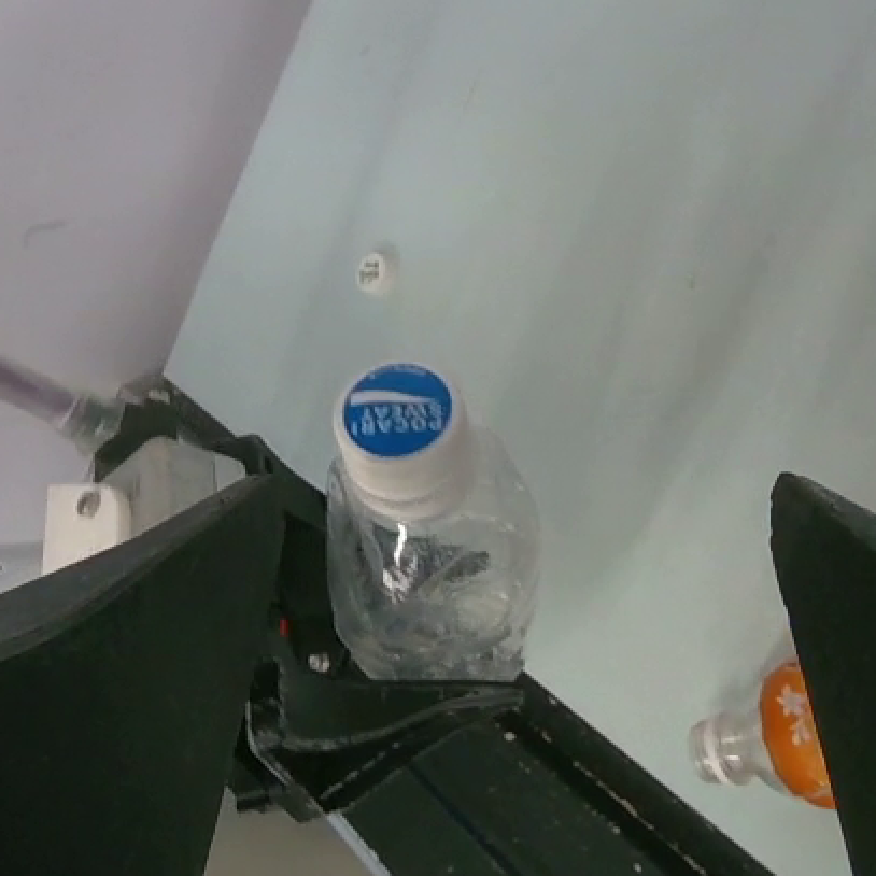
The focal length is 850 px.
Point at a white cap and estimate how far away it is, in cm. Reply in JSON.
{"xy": [403, 438], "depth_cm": 18.5}
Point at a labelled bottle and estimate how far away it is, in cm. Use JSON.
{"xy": [431, 552], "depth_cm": 21.9}
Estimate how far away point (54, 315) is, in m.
0.739
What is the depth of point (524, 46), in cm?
56.6
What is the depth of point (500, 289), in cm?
53.7
